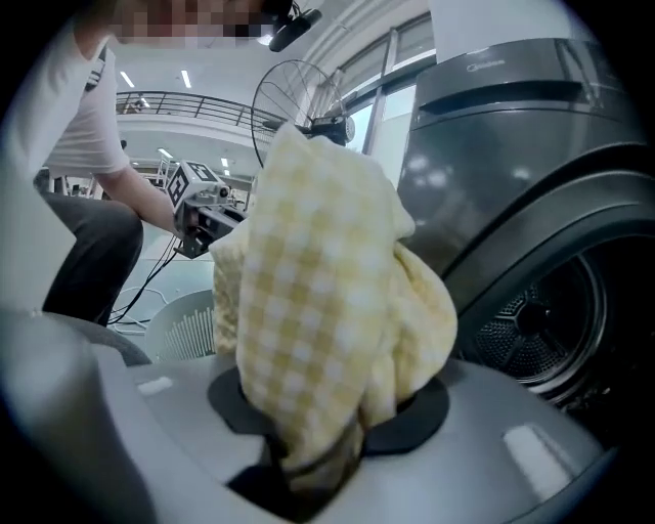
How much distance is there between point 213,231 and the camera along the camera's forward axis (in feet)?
0.621

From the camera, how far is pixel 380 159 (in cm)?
140.0

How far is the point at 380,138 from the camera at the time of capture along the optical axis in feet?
4.556
